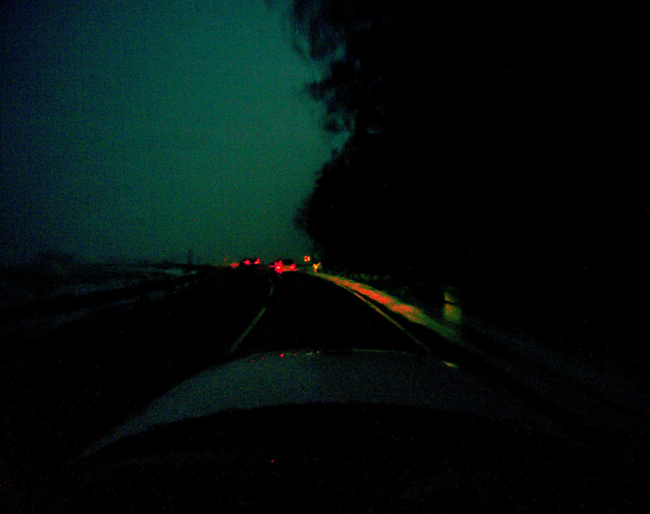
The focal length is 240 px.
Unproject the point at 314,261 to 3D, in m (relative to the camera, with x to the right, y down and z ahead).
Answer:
(-1.32, 0.51, 21.74)

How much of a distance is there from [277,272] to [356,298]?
13080 mm

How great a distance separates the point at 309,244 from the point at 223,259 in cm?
2812

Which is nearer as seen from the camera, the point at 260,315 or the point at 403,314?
the point at 403,314

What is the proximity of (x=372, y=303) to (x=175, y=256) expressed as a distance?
59639mm

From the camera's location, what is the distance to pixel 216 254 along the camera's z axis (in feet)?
150

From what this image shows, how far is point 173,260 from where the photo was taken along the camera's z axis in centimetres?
5457

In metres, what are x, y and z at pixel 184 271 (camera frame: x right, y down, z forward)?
(-7.74, 0.82, 12.93)

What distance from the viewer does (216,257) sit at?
46.1 metres

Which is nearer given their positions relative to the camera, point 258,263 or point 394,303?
point 394,303

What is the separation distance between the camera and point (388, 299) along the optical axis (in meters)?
7.65

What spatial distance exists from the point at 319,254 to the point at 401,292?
14.7 meters

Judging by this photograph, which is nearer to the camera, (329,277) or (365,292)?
(365,292)

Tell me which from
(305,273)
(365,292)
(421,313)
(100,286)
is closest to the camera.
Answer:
(421,313)

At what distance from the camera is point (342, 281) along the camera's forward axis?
514 inches

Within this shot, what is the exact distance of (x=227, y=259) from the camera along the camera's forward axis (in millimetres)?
46848

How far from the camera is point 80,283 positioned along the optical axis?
16403mm

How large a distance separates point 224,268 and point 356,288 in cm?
4161

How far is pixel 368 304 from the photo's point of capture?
768 cm

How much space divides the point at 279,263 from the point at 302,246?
4658 millimetres

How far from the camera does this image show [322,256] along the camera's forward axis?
83.4 ft

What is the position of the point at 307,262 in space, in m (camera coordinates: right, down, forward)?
(-2.26, 0.72, 25.38)

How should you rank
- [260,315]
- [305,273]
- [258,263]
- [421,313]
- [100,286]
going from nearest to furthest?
[421,313] → [260,315] → [100,286] → [305,273] → [258,263]
